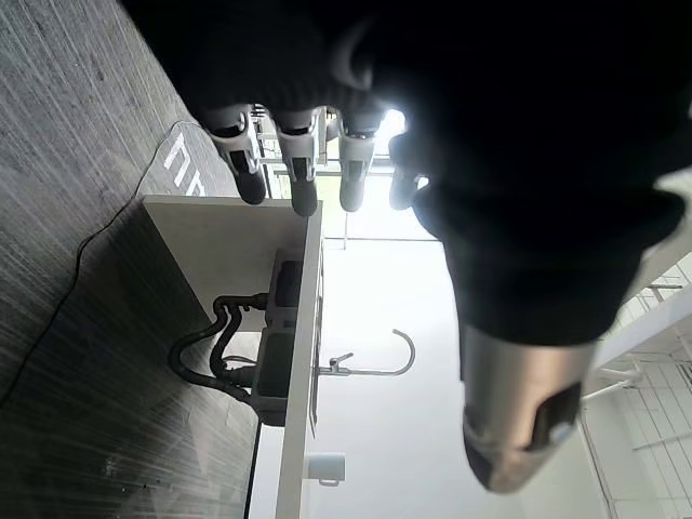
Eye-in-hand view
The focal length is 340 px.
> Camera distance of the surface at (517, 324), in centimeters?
6.1cm
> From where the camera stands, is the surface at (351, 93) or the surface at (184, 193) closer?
the surface at (351, 93)
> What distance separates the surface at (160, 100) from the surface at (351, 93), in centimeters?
177.3cm
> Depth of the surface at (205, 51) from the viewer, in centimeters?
7.1cm
